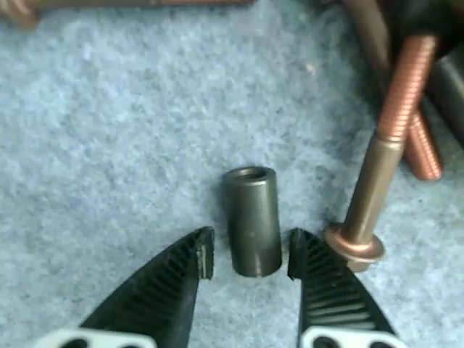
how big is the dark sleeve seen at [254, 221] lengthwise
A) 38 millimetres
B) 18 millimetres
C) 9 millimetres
A
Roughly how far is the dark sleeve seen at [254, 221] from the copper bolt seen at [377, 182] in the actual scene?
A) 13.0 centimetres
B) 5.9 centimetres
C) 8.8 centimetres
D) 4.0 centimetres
D
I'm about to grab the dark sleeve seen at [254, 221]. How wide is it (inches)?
0.7 inches
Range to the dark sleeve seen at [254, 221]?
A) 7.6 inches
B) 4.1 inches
B
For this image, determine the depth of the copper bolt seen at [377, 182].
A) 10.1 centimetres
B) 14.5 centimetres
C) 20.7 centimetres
A
